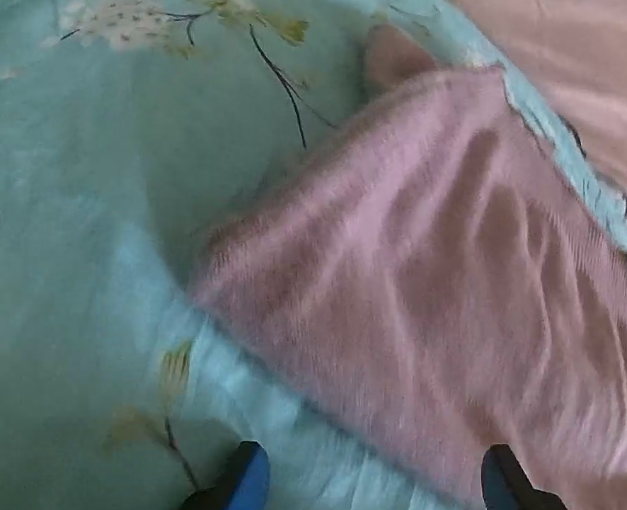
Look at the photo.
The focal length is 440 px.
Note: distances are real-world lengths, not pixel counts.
The distance separating point x=560, y=280 and point x=367, y=117 is roughly seventeen centimetres.
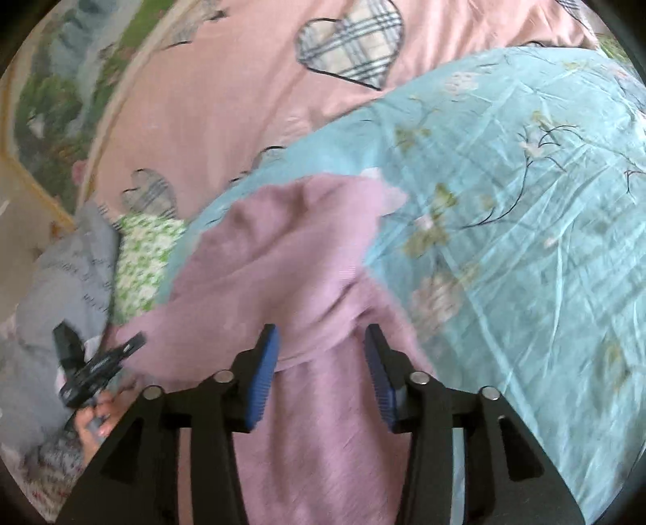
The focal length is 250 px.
The distance separating point x=334, y=397 and point x=434, y=372 is roughly seven centimetres.
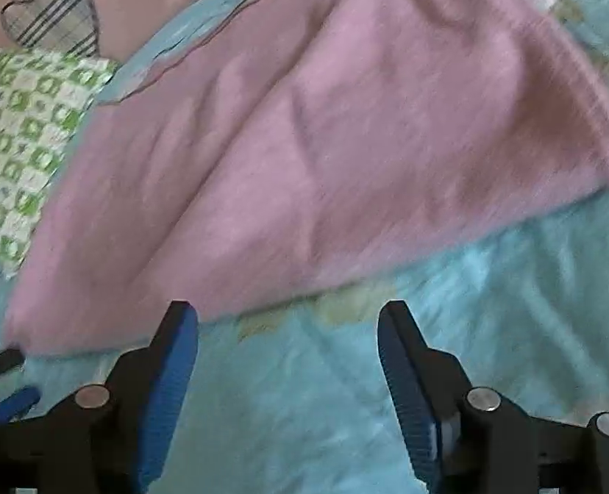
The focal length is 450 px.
The distance separating point x=134, y=310 and point x=46, y=449 is roughly twenty-one centimetres.
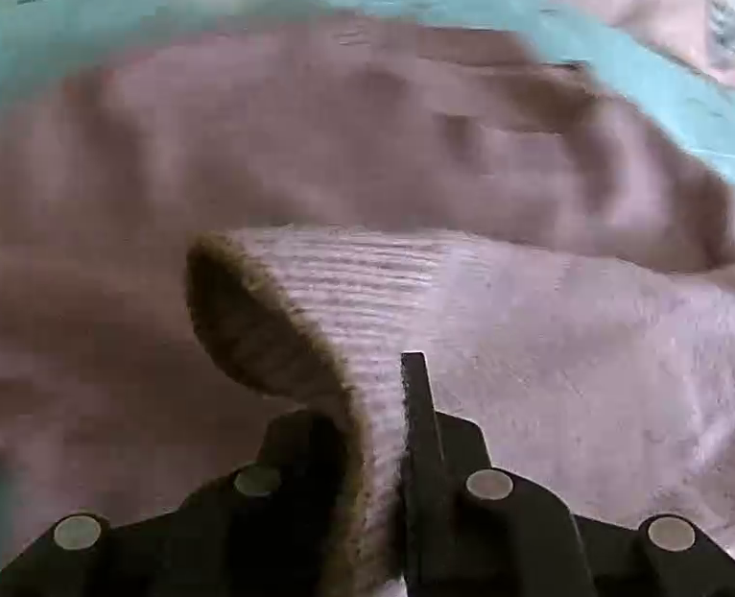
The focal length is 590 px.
The distance separating point x=249, y=57 and point x=176, y=585 is roughly twenty-five centimetres.
